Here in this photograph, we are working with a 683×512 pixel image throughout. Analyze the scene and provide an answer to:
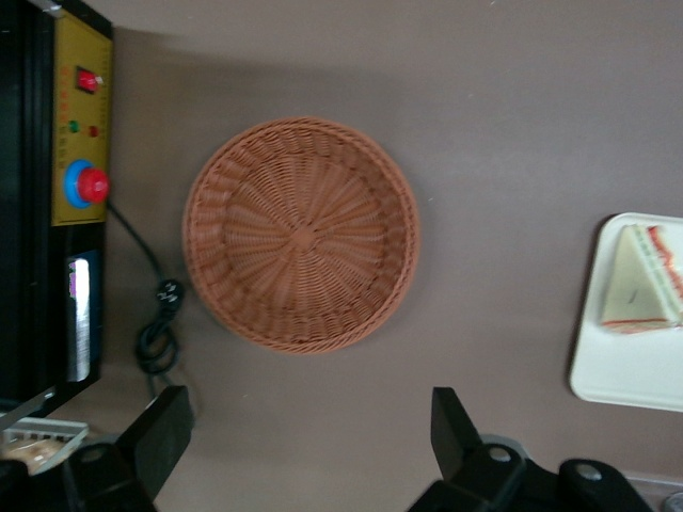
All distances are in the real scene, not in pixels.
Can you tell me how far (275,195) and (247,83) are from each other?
5.94 inches

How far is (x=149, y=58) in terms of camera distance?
0.538 meters

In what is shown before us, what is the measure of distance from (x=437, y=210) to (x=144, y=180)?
1.306ft

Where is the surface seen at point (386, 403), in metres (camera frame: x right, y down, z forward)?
(0.061, 0.206, 0.597)

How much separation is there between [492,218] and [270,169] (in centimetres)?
30.2

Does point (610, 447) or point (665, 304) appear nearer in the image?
point (665, 304)

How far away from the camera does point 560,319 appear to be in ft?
1.879

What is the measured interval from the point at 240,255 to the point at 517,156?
390mm

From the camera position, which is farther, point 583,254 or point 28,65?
point 583,254

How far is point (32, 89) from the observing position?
418mm

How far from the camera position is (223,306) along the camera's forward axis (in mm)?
531

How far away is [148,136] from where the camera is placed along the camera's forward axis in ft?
1.810

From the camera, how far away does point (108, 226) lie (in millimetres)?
570

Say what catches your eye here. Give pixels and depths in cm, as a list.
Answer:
- tray (631,368): 57.6 cm

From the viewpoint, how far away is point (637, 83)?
0.527 metres

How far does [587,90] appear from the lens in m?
0.529

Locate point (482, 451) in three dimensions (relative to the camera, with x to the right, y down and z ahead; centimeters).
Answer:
(3.6, 4.9, 10.7)

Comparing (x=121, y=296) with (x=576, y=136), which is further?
(x=121, y=296)
